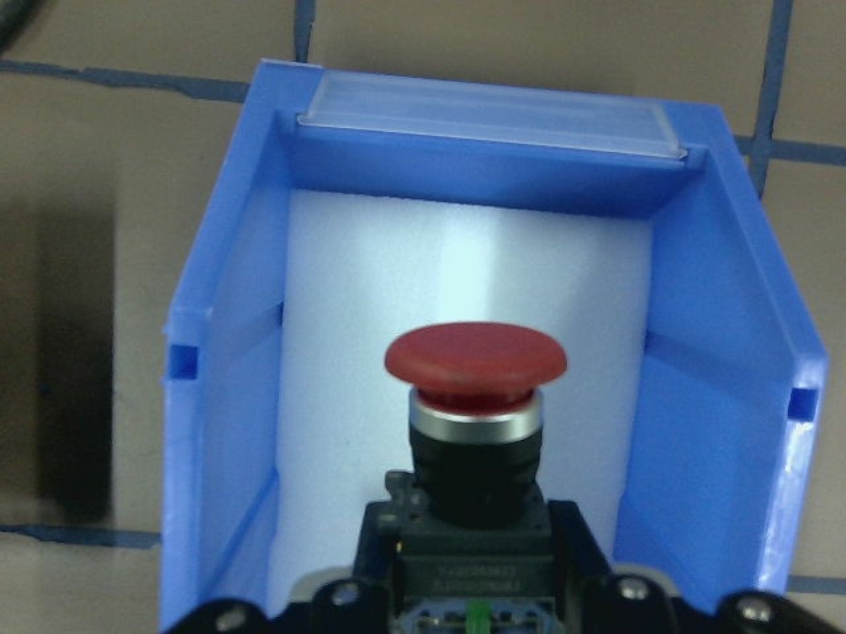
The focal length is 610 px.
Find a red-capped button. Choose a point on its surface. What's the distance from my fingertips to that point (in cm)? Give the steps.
Where the fingertips would meet: pixel (470, 538), depth ≈ 16.0 cm
Red-capped button: pixel (465, 366), depth ≈ 13.9 cm
Ahead = object depth - fingertip depth = 13.9 - 16.0 = -2.1 cm
Right of the fingertips ≈ -0.3 cm
Down from the fingertips ≈ -4.6 cm
Distance = sqrt(ahead^2 + right^2 + down^2) = sqrt((-2.1)^2 + (-0.3)^2 + (-4.6)^2) = 5.1 cm
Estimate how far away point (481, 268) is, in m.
0.291
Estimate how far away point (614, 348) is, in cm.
29.7
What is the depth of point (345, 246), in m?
0.286
